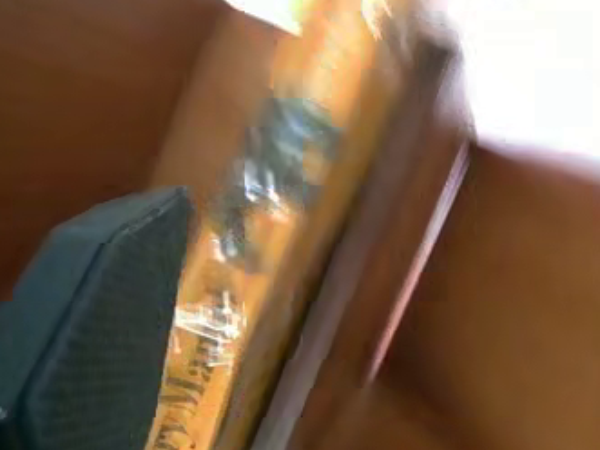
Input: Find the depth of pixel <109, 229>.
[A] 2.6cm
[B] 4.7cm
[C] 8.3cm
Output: [C]
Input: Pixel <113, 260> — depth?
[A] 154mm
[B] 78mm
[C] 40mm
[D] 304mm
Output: [B]
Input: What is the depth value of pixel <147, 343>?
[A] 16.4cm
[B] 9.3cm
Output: [B]
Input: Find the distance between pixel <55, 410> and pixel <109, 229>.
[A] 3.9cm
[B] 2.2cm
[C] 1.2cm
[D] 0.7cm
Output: [B]
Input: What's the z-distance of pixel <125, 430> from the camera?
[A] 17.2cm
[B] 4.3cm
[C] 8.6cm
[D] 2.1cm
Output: [C]
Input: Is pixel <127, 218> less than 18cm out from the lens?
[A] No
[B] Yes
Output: [B]
